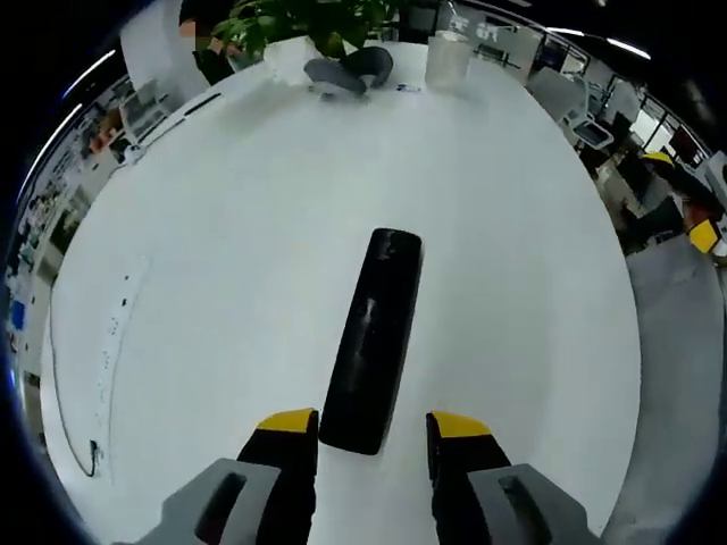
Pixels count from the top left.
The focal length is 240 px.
Input: What's the camera's distance to point (377, 90)?
Output: about 12.6 in
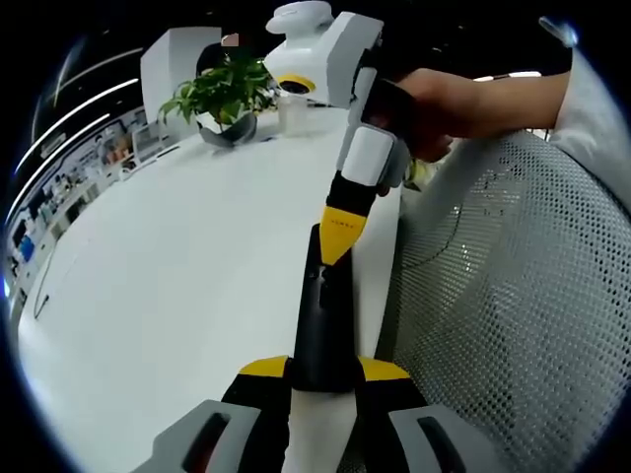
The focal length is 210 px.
Input: What's the camera's distance to point (333, 174)?
Output: about 12.7 in
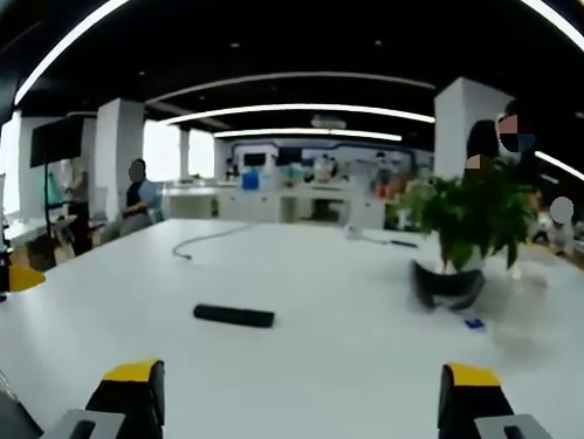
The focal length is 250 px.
Input: What's the camera's distance to point (263, 274)?
Output: about 23.7 in
